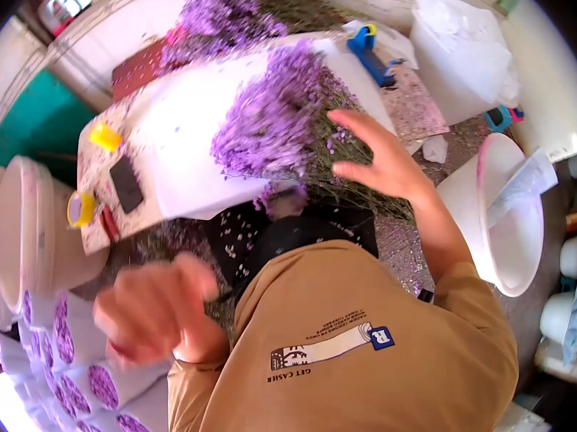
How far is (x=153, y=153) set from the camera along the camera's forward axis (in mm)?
491

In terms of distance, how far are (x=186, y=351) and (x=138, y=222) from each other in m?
0.370

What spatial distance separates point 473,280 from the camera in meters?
0.237

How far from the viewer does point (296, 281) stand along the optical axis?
35.7cm

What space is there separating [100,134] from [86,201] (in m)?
0.212

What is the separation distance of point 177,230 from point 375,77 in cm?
106.2

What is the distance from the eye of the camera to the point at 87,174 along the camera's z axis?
0.493m

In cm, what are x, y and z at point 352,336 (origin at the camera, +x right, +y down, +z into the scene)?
(7.1, 13.1, 21.1)

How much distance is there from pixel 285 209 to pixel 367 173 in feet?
1.356

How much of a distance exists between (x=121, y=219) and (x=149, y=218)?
106mm

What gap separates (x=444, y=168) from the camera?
1.244 meters

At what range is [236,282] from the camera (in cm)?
52.5

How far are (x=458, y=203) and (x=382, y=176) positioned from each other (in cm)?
88.4

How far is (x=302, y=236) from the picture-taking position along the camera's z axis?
1.475 feet

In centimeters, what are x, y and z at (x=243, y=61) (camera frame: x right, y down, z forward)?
(-13.0, -46.7, 53.8)

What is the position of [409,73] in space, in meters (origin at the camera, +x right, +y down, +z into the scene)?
(0.423, -0.498, 0.569)

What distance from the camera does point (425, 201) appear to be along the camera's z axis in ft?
0.851

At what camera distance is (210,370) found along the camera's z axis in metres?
0.253
